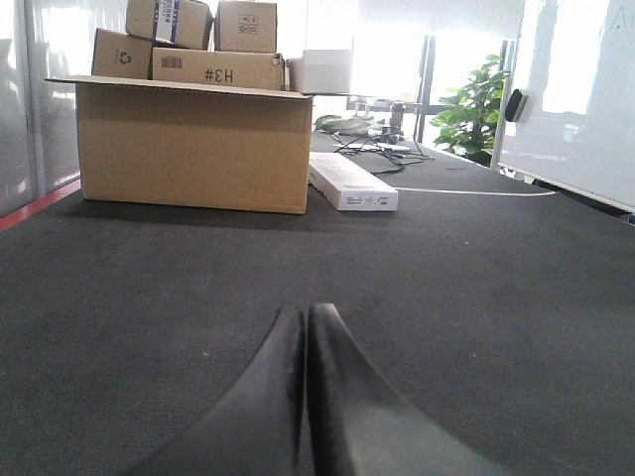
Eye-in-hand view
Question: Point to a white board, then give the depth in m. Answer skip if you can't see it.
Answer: x=580, y=99, 1.39 metres

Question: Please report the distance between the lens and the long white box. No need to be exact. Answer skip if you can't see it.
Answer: 1.12 metres.

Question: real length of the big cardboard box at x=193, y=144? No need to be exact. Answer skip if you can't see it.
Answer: 0.44 metres.

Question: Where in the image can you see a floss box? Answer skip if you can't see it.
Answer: skip

